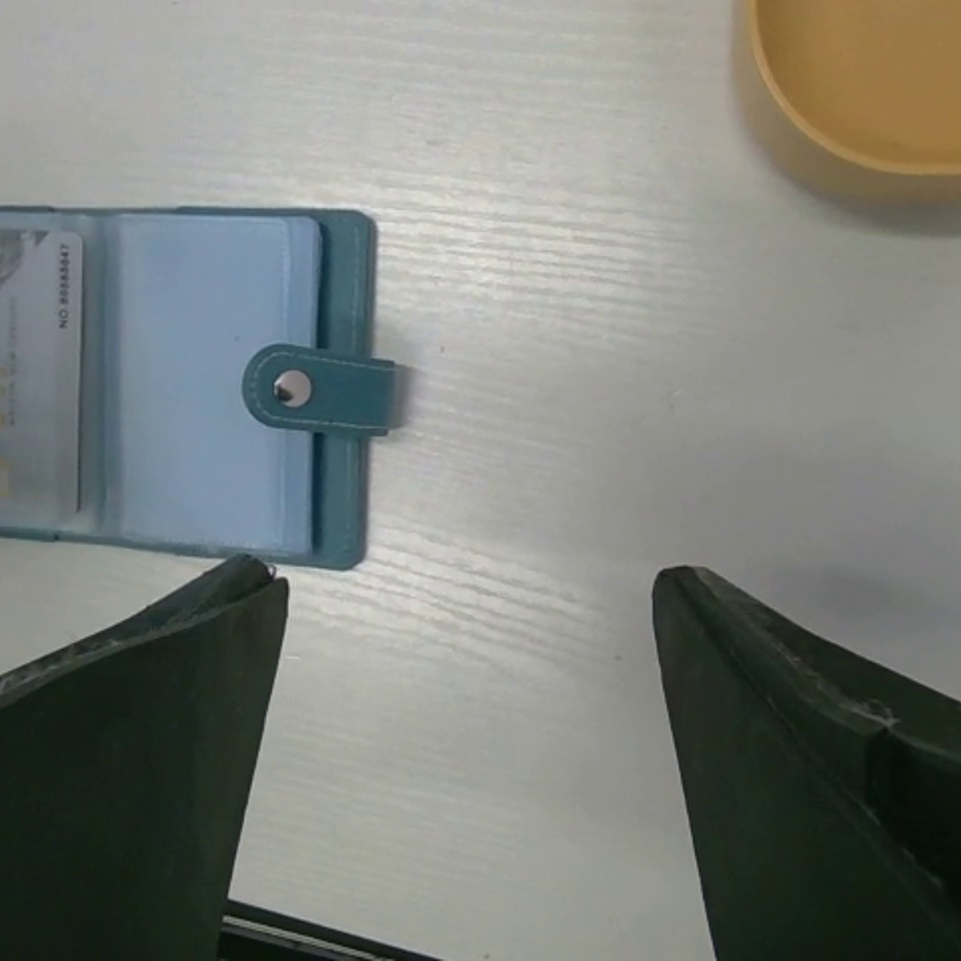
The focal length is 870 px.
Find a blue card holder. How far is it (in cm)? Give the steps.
Location: (141, 389)
Edges: (135, 547), (140, 210)
Span in the image = sqrt((140 - 135)^2 + (547 - 210)^2) = 337 px
Actual span: about 10.0 cm
Depth = focal length * actual span / span in the image = 870 * 10.0 / 337 = 25.8 cm
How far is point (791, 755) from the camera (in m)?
0.087
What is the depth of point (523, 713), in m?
0.257
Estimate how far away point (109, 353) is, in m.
0.257
